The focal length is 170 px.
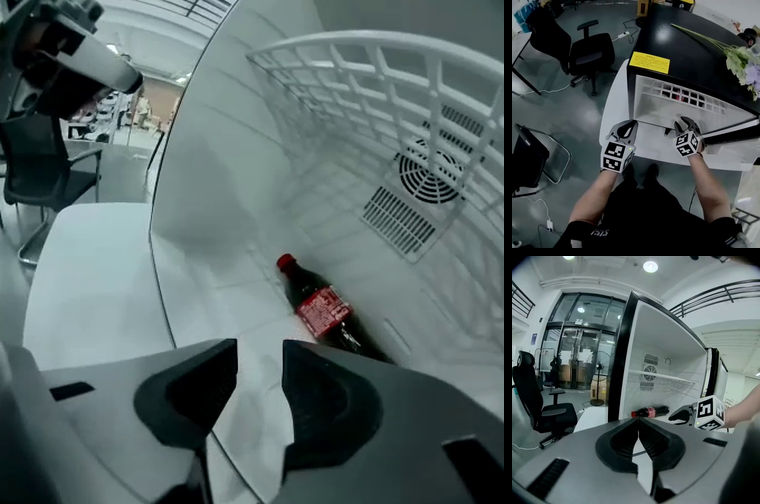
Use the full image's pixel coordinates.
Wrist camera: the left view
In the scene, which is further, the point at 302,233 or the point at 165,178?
the point at 302,233

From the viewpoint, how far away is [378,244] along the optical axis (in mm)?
193

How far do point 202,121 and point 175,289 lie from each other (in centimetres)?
19.9

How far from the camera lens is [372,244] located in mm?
198

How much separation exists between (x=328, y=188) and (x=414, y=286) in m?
0.187

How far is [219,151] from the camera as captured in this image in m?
0.197

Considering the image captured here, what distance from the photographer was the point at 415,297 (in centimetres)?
15.3

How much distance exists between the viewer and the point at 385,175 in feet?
0.587

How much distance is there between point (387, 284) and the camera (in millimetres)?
182

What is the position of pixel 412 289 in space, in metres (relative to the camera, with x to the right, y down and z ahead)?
(0.199, 0.045, 0.156)

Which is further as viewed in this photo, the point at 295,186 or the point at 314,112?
the point at 295,186

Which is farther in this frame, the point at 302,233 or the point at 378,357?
the point at 302,233

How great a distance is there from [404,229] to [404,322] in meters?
0.119

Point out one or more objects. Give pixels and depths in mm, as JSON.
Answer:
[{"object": "drink bottle", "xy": [324, 312], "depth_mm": 192}]

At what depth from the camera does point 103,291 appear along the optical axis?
0.620ft

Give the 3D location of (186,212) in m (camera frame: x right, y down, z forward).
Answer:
(-0.095, -0.057, 0.233)

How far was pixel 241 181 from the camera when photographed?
24.2 centimetres

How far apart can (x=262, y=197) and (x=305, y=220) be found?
0.083 m
